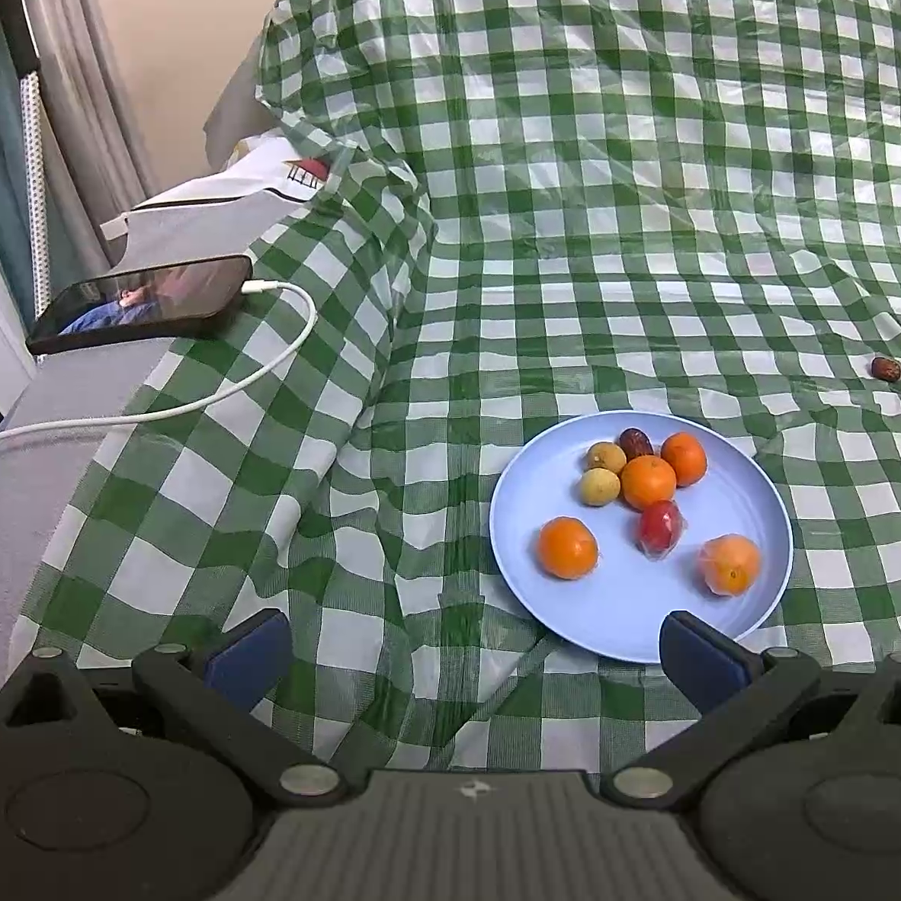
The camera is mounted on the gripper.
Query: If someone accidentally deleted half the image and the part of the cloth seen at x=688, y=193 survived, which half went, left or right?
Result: left
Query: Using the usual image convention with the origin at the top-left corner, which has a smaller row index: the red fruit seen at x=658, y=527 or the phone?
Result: the phone
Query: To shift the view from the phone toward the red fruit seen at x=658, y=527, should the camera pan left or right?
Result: right
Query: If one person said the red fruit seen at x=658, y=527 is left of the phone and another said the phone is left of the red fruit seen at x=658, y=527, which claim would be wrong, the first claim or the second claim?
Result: the first claim
